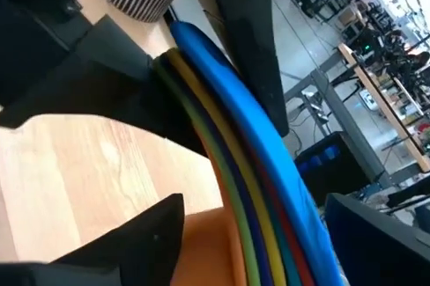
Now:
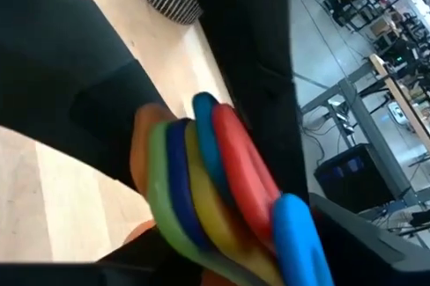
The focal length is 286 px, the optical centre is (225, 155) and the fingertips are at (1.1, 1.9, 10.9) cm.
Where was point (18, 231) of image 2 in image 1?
out of view
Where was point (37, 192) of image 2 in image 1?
out of view
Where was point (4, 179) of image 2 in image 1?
out of view
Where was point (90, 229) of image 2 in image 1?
[60, 236]
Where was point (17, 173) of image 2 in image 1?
out of view
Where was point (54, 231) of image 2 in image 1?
[19, 239]
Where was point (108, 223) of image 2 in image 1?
[80, 228]
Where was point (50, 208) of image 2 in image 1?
[15, 219]
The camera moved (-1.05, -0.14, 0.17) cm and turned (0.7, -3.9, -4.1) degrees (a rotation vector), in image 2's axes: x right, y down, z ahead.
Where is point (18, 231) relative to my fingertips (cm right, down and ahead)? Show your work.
Same point in image 1: out of view, so can't triangulate
Depth ≈ 20.1 cm
Right of the camera ≈ -14.8 cm
Down from the camera ≈ 5.5 cm
From the fingertips = (right, down, depth) − fingertips = (-14.8, 5.5, 20.1) − (1.1, 1.9, 10.9) = (-15.9, 3.6, 9.2) cm
If I closed now, would that point be between the fingertips? no
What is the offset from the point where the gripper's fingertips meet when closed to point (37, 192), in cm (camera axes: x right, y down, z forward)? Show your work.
Same point in image 1: out of view, so can't triangulate
Depth ≈ 22.0 cm
Right of the camera ≈ -14.7 cm
Down from the camera ≈ 2.9 cm
From the fingertips = (right, down, depth) − fingertips = (-14.7, 2.9, 22.0) − (1.1, 1.9, 10.9) = (-15.8, 1.0, 11.1) cm
If I closed now, would that point be between the fingertips? no
